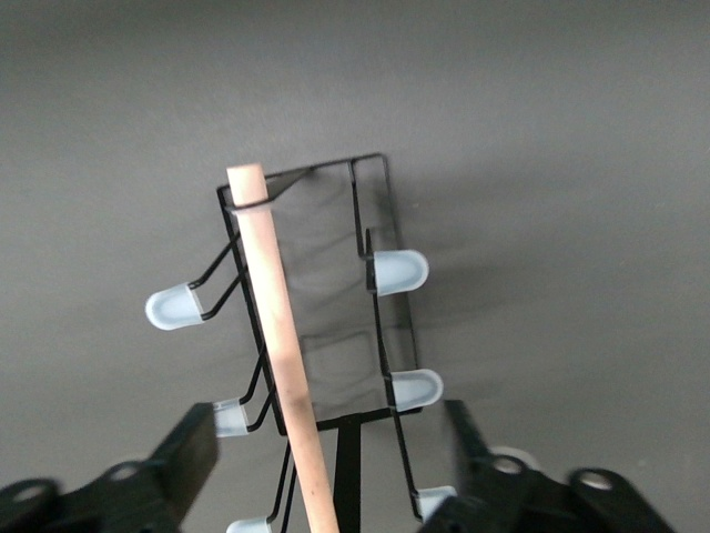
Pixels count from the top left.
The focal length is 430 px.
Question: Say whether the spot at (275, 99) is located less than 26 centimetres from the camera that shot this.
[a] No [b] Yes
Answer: a

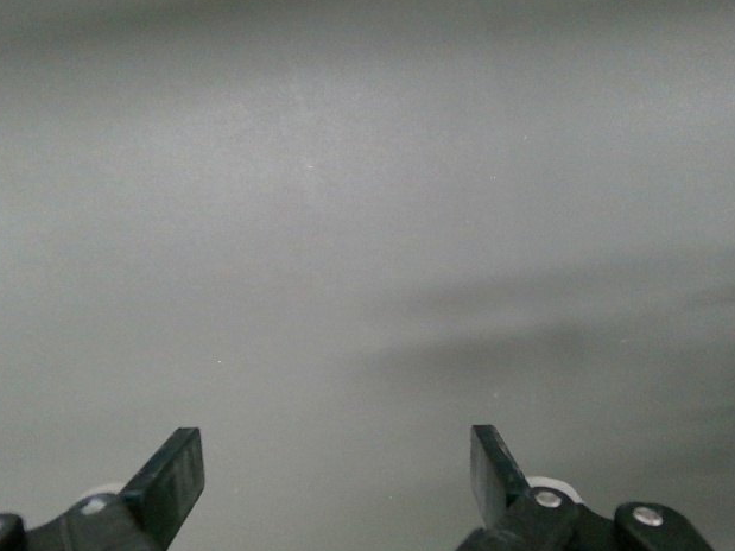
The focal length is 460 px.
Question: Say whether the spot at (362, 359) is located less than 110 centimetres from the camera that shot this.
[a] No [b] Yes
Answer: b

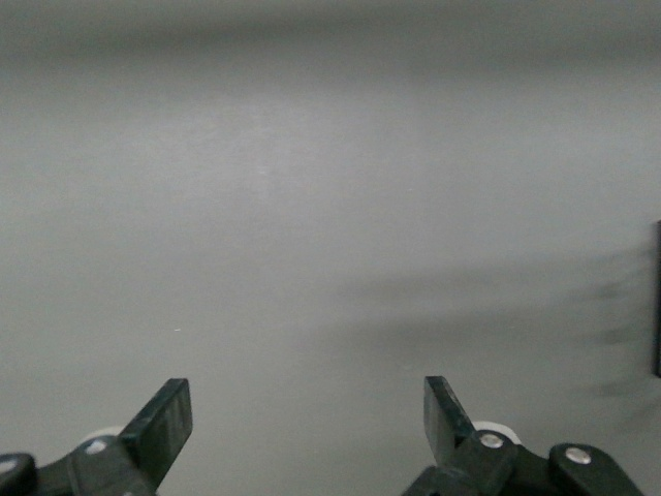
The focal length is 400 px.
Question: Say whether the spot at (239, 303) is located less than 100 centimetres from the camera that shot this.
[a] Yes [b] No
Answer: a

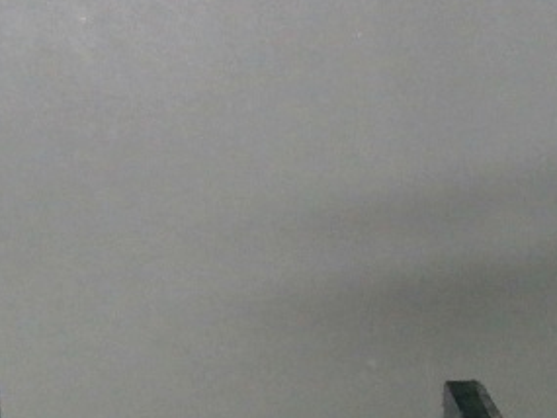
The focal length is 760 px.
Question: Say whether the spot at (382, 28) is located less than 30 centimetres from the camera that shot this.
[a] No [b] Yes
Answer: a

